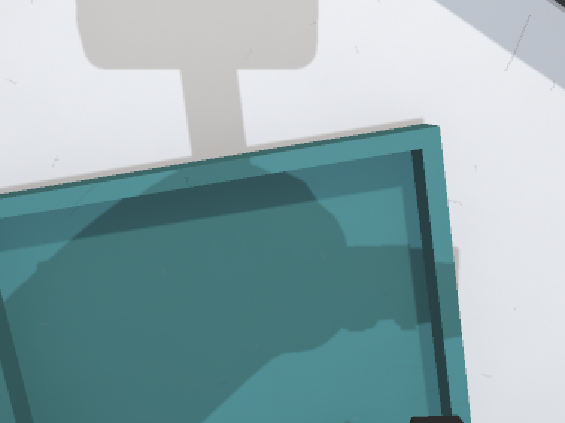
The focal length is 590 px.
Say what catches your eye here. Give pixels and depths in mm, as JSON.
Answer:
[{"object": "tray", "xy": [221, 332], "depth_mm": 186}]

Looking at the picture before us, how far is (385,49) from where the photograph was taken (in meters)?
0.176

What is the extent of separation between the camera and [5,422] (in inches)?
6.88

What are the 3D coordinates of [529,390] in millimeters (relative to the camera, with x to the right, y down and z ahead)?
(80, 58, 201)

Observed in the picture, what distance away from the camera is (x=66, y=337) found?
0.599ft

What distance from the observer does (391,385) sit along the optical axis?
0.194m

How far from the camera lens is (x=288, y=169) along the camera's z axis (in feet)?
0.545

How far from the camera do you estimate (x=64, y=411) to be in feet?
0.615

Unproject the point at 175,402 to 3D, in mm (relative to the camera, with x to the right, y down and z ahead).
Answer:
(-35, 62, 190)

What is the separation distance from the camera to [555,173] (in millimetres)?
187

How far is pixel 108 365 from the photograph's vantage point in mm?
186
